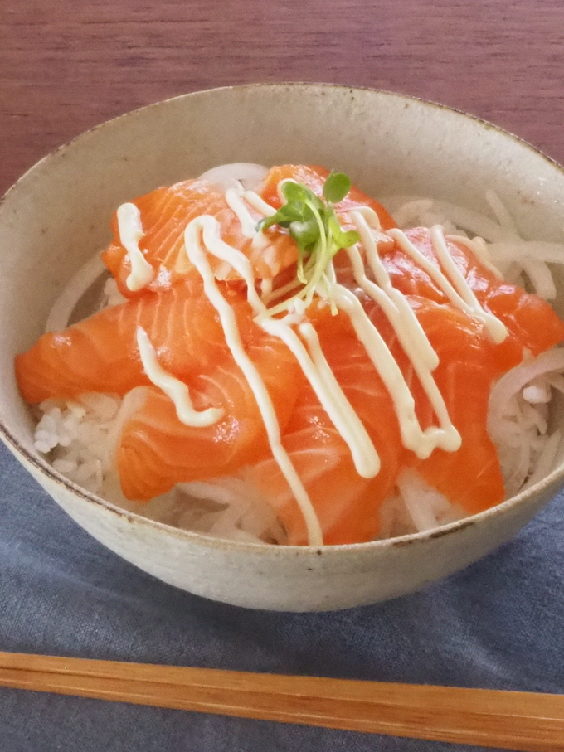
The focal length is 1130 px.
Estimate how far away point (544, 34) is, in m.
0.392
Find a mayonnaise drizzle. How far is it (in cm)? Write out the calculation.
Pixel: (249, 373)
Edges: (189, 224), (318, 545)
Span in pixels = √((318 - 189)² + (545 - 224)²) = 346 px
Actual span ≈ 7.8 cm
Depth = focal length · actual span / span in pixels = 1130 · 7.8 / 346 = 25.5 cm
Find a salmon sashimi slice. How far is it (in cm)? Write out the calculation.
Pixel: (119, 349)
Edges: (17, 377), (248, 309)
Span in pixels = √((248 - 17)² + (377 - 309)²) = 241 px
Actual span ≈ 5.9 cm
Depth = focal length · actual span / span in pixels = 1130 · 5.9 / 241 = 27.7 cm
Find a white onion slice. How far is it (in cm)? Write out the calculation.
Pixel: (74, 294)
Edges: (47, 331), (99, 256)
Span in pixels = √((99 - 47)² + (331 - 256)²) = 91 px
Actual span ≈ 2.5 cm
Depth = focal length · actual span / span in pixels = 1130 · 2.5 / 91 = 31.0 cm
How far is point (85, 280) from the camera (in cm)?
31.0
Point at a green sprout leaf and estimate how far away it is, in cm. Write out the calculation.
Pixel: (313, 229)
Edges: (308, 303), (331, 172)
Span in pixels = √((331 - 308)² + (303 - 172)²) = 133 px
Actual span ≈ 3.1 cm
Depth = focal length · actual span / span in pixels = 1130 · 3.1 / 133 = 26.3 cm
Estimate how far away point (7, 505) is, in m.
0.288
